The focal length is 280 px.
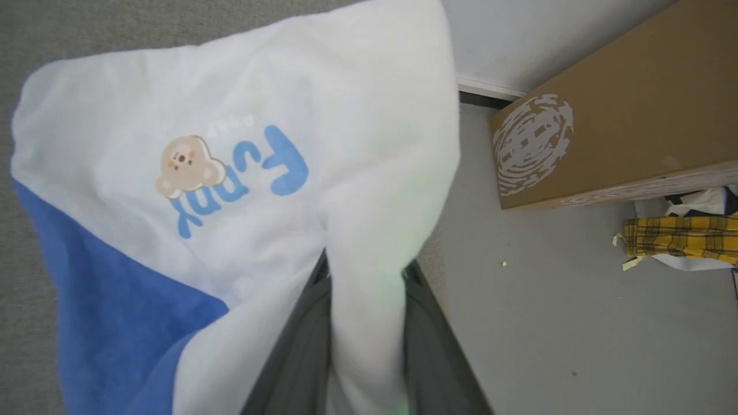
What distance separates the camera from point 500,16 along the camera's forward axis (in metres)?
0.472

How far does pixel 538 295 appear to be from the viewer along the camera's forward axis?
0.735 meters

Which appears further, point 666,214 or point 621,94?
point 666,214

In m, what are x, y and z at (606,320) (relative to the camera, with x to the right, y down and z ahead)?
(0.706, 0.271, 0.825)

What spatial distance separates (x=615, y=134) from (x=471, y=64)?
304 mm

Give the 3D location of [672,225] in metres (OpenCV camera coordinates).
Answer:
(0.885, -0.013, 0.794)

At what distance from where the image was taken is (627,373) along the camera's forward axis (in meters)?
0.820

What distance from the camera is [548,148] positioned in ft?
1.986

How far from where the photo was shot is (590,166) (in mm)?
526

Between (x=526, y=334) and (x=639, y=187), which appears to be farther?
(x=526, y=334)

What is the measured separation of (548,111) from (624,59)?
152 millimetres

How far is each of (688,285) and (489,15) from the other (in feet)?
4.347

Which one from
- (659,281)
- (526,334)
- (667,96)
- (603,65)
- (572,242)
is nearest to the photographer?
(667,96)

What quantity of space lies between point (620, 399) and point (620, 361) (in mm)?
107

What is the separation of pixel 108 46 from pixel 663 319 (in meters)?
1.468

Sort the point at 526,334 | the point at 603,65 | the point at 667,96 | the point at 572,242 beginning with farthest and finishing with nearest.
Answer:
1. the point at 572,242
2. the point at 526,334
3. the point at 603,65
4. the point at 667,96

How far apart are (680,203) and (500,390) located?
78.8 cm

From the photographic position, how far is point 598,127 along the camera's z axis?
0.511m

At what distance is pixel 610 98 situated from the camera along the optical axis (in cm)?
48.8

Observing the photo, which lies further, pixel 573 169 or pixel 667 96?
pixel 573 169

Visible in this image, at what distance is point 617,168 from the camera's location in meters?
0.484

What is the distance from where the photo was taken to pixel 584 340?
77.3cm

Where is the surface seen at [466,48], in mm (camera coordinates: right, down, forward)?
(187, -353, 545)
